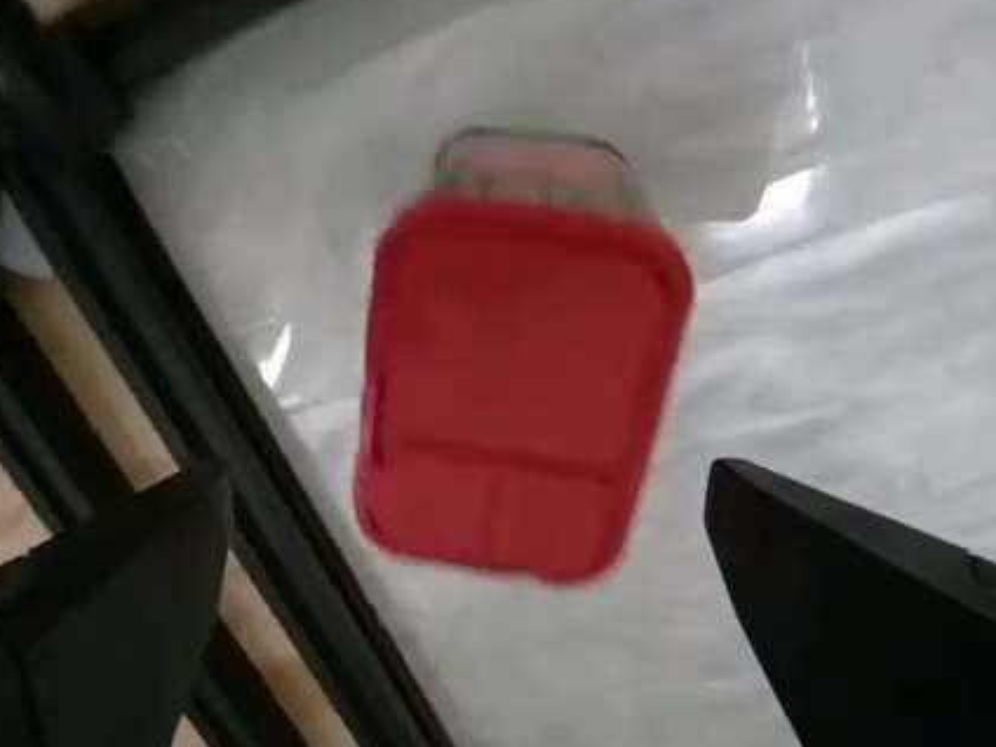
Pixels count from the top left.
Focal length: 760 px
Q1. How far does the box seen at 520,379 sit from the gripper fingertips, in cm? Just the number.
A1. 1.9

